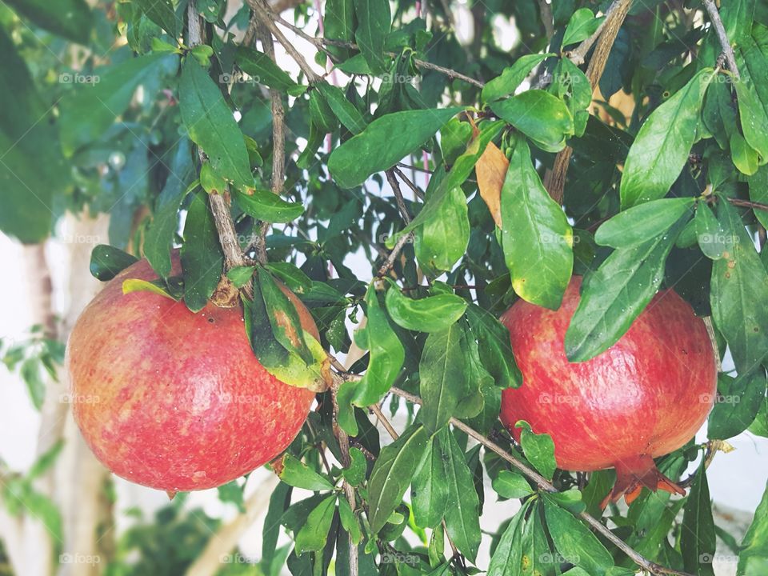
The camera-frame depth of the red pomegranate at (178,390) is 41.8 cm.
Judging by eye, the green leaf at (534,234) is 40.9 cm from the camera.
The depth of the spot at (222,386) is 42.3 cm.
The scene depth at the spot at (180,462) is 42.6 cm.
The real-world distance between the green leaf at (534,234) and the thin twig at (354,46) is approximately 12.3 cm.
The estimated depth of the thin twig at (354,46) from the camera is 47.7 cm.
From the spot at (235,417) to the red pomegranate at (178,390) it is 2.3 cm.
